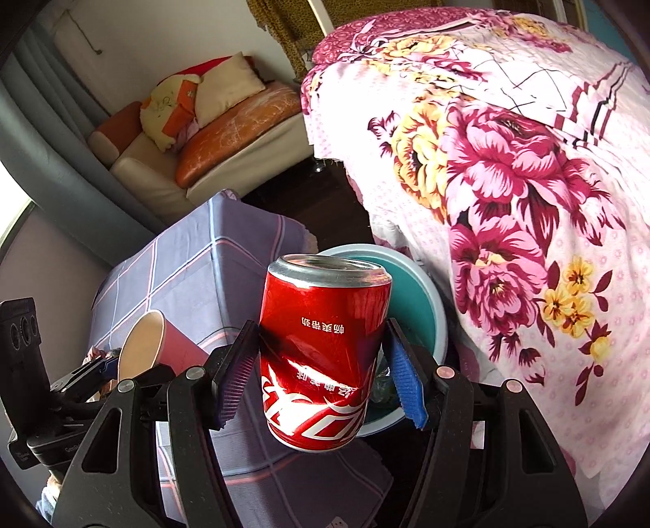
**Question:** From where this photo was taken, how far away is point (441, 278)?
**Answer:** ~29.7cm

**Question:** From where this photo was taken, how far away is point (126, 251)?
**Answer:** ~78.3cm

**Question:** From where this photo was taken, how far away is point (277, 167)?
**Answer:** ~102.8cm

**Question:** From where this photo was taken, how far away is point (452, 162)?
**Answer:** ~18.4cm

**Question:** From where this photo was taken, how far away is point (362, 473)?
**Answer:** ~28.6cm

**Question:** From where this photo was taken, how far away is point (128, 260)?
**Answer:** ~50.9cm

